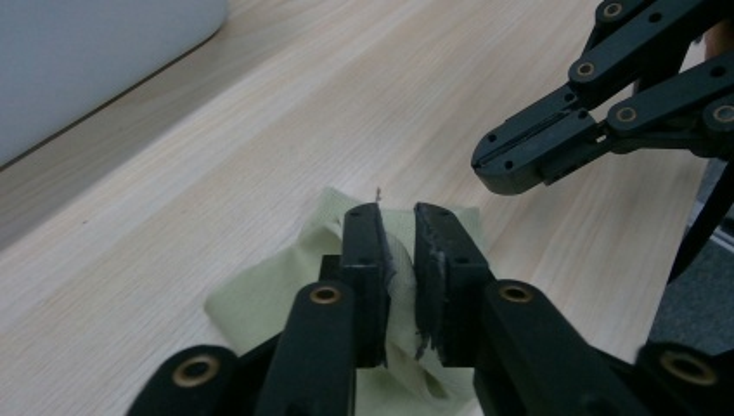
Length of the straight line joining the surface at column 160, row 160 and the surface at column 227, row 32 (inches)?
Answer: 3.5 inches
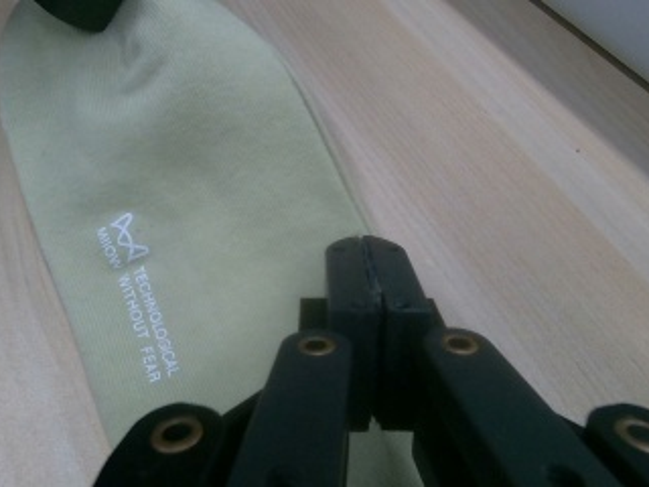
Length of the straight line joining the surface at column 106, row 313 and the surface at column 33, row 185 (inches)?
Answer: 2.1 inches
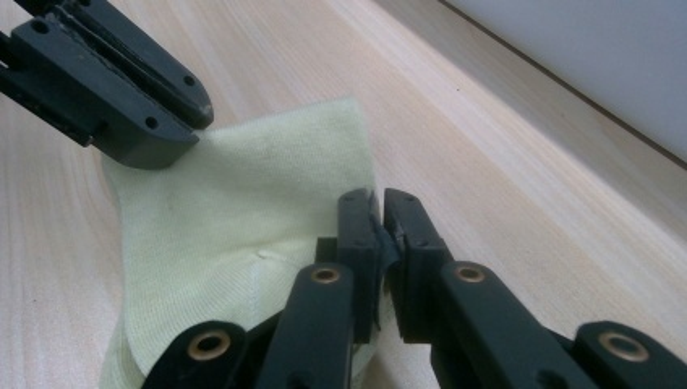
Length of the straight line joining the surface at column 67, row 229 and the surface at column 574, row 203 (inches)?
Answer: 7.6 inches
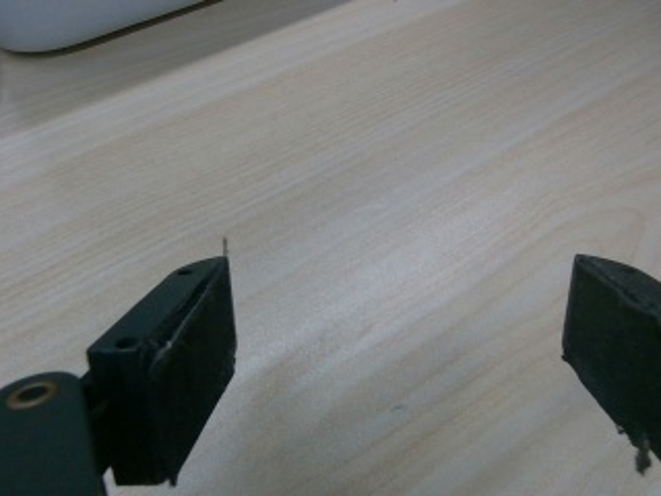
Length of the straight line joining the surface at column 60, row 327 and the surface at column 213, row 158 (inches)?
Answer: 2.8 inches
